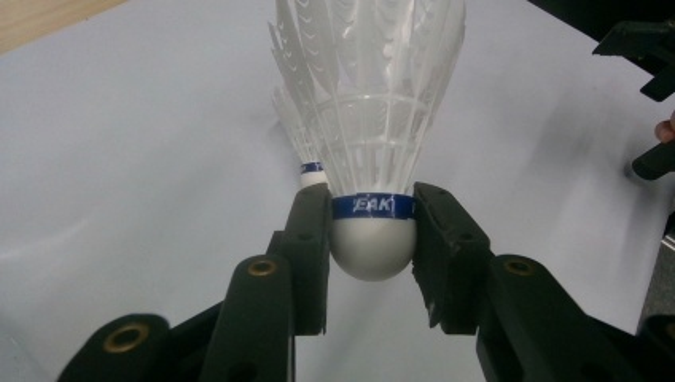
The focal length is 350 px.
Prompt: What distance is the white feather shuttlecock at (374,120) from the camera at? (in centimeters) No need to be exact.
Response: I'd say 8 centimeters.

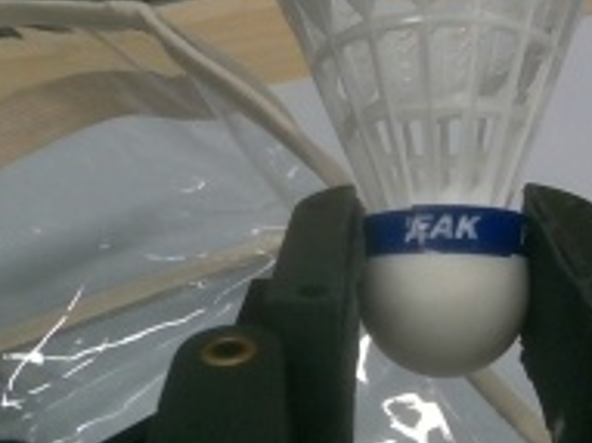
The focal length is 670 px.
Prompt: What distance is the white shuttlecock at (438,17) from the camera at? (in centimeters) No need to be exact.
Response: I'd say 7 centimeters.

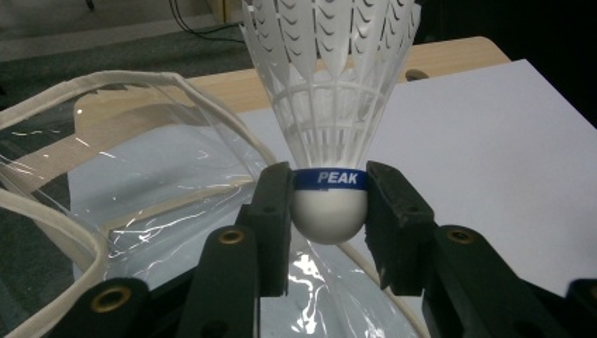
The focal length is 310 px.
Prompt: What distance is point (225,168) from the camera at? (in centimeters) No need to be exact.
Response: I'd say 38 centimeters.

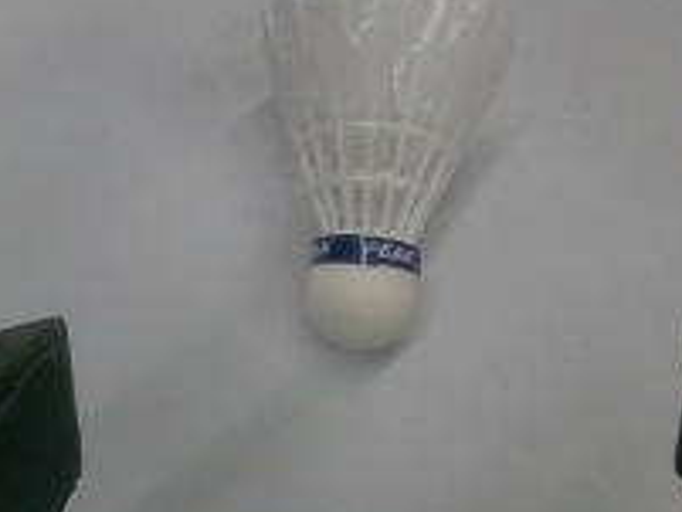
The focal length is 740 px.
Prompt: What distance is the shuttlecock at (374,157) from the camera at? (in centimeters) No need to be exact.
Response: I'd say 16 centimeters.

